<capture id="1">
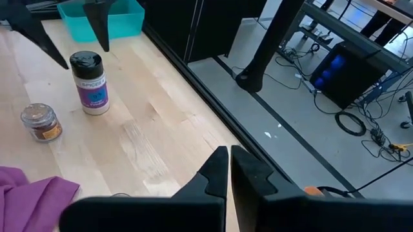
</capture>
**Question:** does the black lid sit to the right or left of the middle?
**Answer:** Left

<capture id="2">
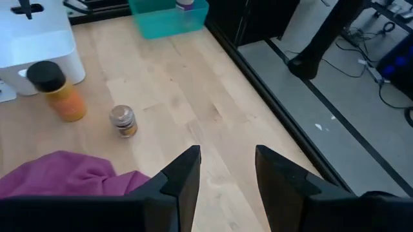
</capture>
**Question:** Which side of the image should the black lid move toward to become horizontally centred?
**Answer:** Right

